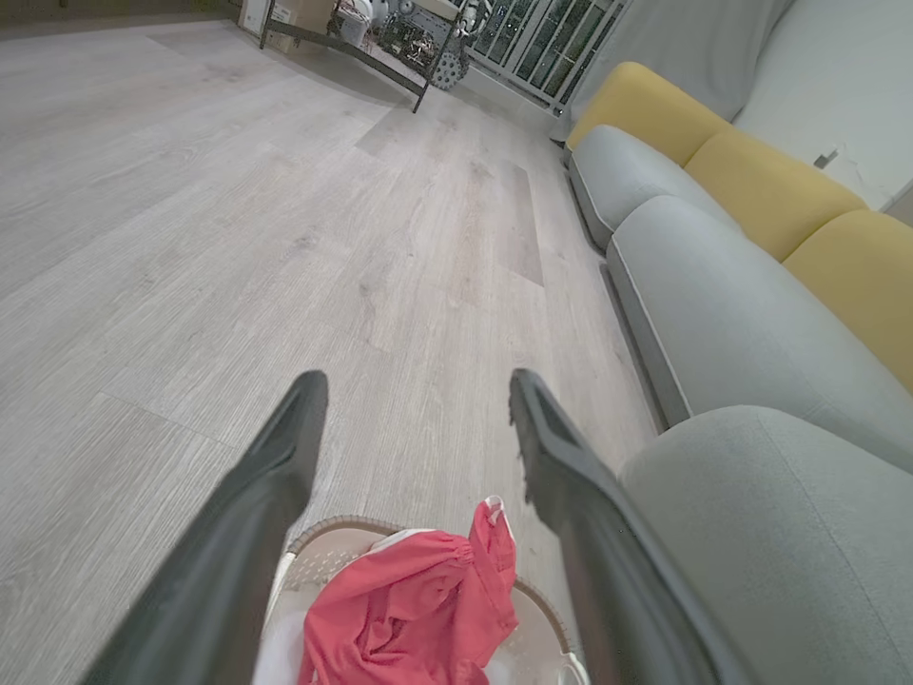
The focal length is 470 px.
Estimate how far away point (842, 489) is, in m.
0.52
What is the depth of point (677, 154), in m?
2.78
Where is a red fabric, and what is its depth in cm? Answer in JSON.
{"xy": [410, 616], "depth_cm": 43.0}
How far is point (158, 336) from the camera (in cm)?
68.3
